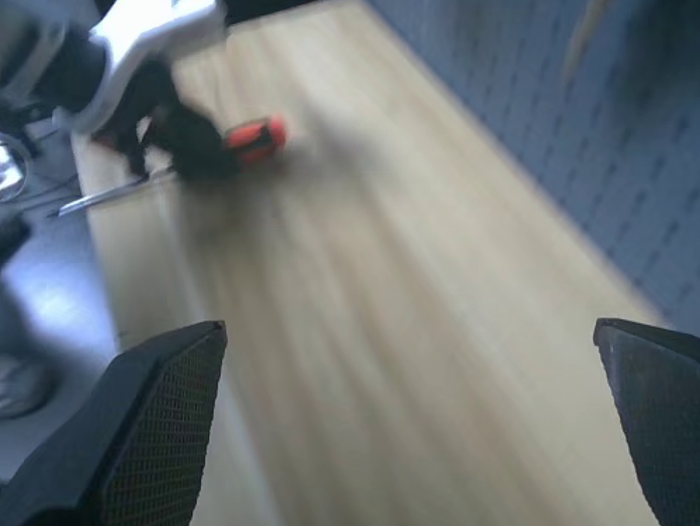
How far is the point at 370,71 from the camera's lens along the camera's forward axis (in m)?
0.48

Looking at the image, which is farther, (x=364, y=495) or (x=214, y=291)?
(x=214, y=291)

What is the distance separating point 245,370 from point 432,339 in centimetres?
10.9

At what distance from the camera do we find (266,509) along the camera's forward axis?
26.9 centimetres

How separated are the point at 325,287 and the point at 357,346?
0.153ft

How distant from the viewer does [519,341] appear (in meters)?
0.32

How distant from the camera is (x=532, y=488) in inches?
10.67

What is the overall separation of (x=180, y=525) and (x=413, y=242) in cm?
29.9

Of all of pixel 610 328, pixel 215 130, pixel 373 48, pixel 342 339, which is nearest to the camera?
pixel 610 328

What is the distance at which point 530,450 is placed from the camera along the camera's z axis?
28.2cm

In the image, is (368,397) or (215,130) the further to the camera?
(215,130)

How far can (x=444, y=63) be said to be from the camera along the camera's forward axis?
0.45m

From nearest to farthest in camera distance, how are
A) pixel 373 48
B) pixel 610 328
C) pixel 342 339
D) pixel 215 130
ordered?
pixel 610 328
pixel 342 339
pixel 215 130
pixel 373 48

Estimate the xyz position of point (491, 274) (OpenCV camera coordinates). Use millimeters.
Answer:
(88, 8, 346)

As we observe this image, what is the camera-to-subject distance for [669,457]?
8.0 cm

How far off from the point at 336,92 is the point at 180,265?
0.20m

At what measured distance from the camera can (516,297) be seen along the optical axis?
0.34 meters

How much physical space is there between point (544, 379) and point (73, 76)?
31.4 centimetres

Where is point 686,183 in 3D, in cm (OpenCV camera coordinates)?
(16.5, -3.9, 27.0)

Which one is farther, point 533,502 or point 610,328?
point 533,502

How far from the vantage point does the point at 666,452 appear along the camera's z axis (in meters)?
0.08

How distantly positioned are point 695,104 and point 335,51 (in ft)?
1.08

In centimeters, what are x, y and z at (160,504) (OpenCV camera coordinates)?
(-2.5, 3.2, 7.2)
